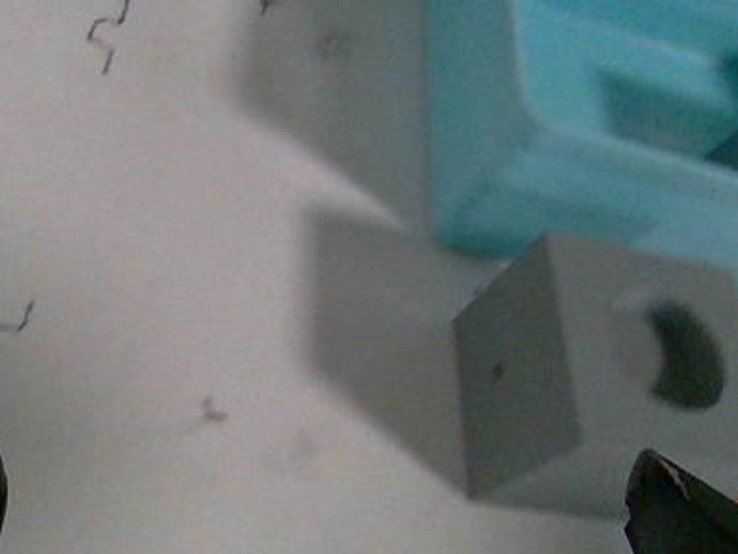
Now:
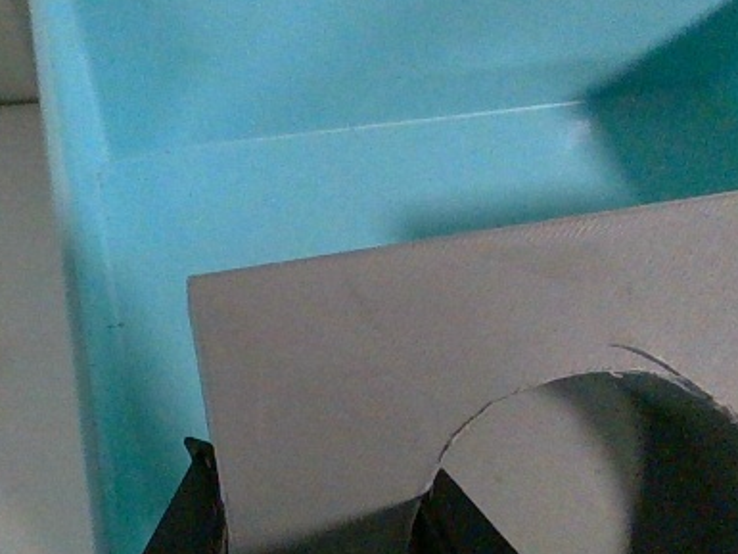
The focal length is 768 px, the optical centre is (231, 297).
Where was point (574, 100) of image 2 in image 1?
[717, 64]
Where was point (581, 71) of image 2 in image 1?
[731, 39]
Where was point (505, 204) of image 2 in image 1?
[661, 95]
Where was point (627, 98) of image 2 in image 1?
out of view
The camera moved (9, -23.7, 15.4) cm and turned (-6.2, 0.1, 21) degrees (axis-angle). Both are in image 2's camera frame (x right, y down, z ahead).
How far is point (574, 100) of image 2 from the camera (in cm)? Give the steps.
Same point in image 1: (717, 64)
Lens distortion: small
Corrected for the turn = (717, 64) rotated by (6.2, -0.1, -21) degrees = (603, -198)
Shift in y = -198 - 100 = -298 px
Pixels from centre = -198 - 297 = -495 px
Depth = (focal length * move down - pixels from centre * move ahead) / shift = (768 * (-23.7) - (-495) * 15.4) / (-298) = (-18201.6 - (-7623)) / (-298) = -10578.6 / (-298) = 35.5 cm
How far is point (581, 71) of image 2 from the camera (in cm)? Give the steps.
Same point in image 1: (731, 39)
Lens distortion: small
Corrected for the turn = (731, 39) rotated by (6.2, -0.1, -21) degrees = (609, -230)
Shift in y = -230 - 71 = -301 px
Pixels from centre = -230 - 297 = -527 px
Depth = (focal length * move down - pixels from centre * move ahead) / shift = (768 * (-23.7) - (-527) * 15.4) / (-301) = (-18201.6 - (-8115.8)) / (-301) = -10085.8 / (-301) = 33.5 cm
